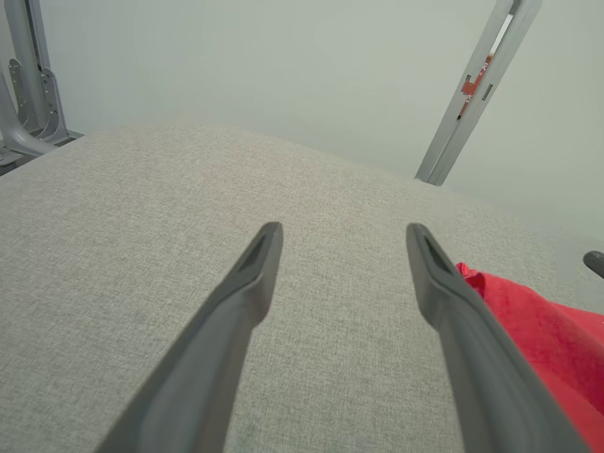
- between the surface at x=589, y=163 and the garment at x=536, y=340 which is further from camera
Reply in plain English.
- Between the surface at x=589, y=163 and the garment at x=536, y=340, the one lying at greater depth is the surface at x=589, y=163.
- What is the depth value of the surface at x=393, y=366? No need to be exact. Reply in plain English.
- The camera's distance to the surface at x=393, y=366 comes out to 21 cm.
